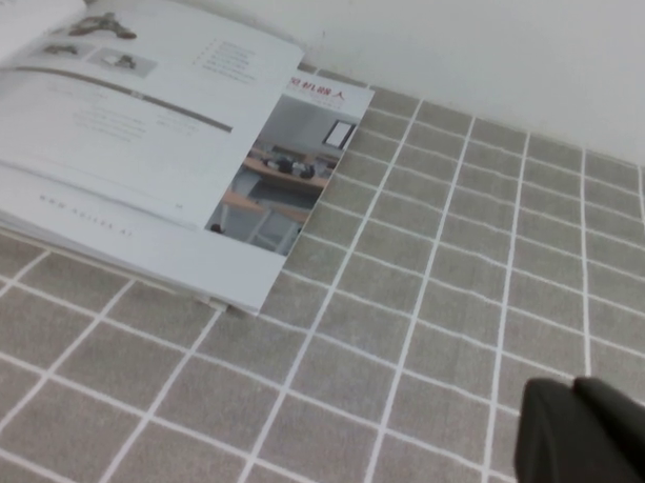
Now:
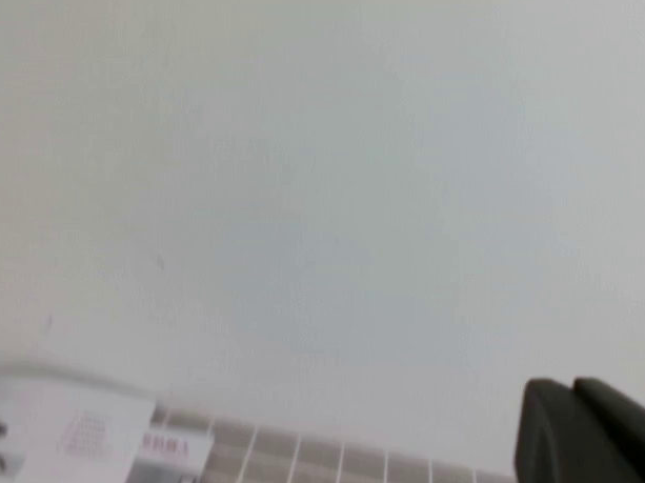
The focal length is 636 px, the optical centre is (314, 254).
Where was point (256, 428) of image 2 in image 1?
[421, 100]
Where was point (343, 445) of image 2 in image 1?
[527, 134]
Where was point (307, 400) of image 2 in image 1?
[496, 61]
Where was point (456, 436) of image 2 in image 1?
out of view
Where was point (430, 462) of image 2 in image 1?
[638, 166]
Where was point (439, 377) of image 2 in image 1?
out of view
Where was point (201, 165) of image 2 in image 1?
out of view
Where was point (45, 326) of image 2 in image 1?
out of view
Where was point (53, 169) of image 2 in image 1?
out of view
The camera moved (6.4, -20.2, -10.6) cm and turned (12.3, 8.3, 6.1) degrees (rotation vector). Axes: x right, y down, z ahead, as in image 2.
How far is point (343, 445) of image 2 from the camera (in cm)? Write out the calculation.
In image 1: (527, 134)
Lens distortion: small
Corrected for the turn = (527, 134) rotated by (-12.3, -8.3, -6.1) degrees = (419, 258)
Parallax in y = 258 − 445 = -187 px
Pixels from centre = 258 − 254 = 4 px
Depth = (focal length × move down − pixels from centre × move ahead) / parallax = (636 × (-20.2) − 4 × (-10.6)) / (-187) = (-12847.2 − (-42.4)) / (-187) = -12804.8 / (-187) = 68.5 cm
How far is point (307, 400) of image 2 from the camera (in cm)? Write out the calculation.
In image 1: (496, 61)
Lens distortion: small
Corrected for the turn = (496, 61) rotated by (-12.3, -8.3, -6.1) degrees = (381, 194)
Parallax in y = 194 − 400 = -206 px
Pixels from centre = 194 − 254 = -60 px
Depth = (focal length × move down − pixels from centre × move ahead) / parallax = (636 × (-20.2) − (-60) × (-10.6)) / (-206) = (-12847.2 − 636) / (-206) = -13483.2 / (-206) = 65.5 cm
